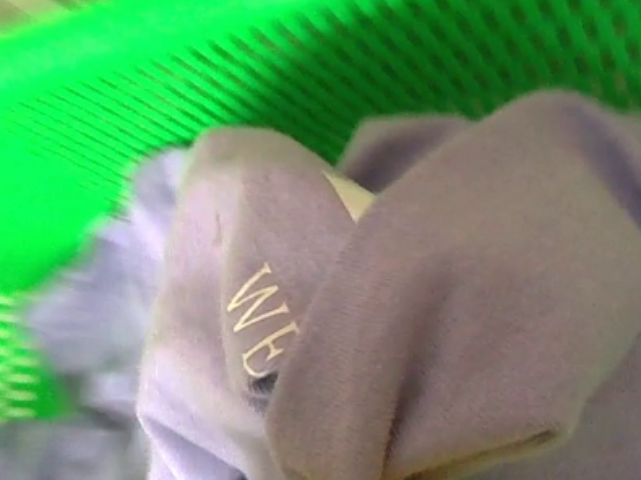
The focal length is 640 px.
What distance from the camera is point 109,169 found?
0.855ft

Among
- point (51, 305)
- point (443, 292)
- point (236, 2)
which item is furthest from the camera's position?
point (51, 305)

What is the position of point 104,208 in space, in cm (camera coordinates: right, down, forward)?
(-9.6, -1.4, 29.0)

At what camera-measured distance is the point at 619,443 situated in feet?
0.326

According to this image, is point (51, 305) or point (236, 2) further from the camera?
point (51, 305)

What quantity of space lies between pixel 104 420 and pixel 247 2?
18.2cm

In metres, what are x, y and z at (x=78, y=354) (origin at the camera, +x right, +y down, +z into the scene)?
(-0.107, 0.051, 0.284)

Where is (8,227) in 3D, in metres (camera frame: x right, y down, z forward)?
(-0.129, -0.005, 0.270)

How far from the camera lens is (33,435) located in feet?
0.844

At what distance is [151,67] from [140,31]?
15mm

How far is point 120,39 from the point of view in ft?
0.631

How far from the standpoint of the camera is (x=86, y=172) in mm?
264

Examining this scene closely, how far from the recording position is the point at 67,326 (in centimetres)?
28.8

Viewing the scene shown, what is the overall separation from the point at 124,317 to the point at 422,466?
0.719ft

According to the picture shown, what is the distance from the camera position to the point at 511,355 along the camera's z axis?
8.4cm

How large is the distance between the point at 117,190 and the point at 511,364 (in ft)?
0.746

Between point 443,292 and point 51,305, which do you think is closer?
point 443,292

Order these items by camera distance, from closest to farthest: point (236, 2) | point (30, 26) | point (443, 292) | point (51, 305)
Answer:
point (443, 292)
point (236, 2)
point (30, 26)
point (51, 305)

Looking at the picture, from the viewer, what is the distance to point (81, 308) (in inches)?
11.29

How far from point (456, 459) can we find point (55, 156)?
0.717ft

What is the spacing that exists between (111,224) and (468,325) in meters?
0.230

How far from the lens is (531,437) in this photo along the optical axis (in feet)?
0.261
